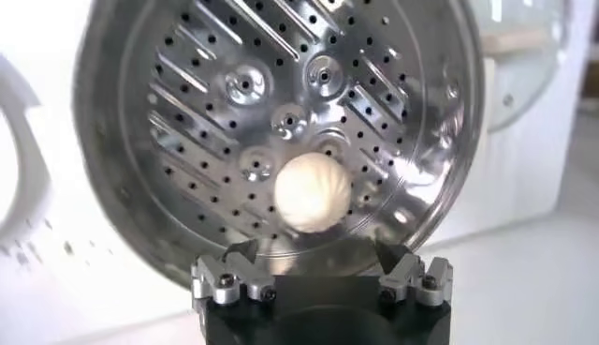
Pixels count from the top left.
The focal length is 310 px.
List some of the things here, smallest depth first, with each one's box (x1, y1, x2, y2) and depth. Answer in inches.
- metal steamer pot: [74, 0, 484, 286], 10.6 in
- white plate: [0, 107, 19, 224], 13.9 in

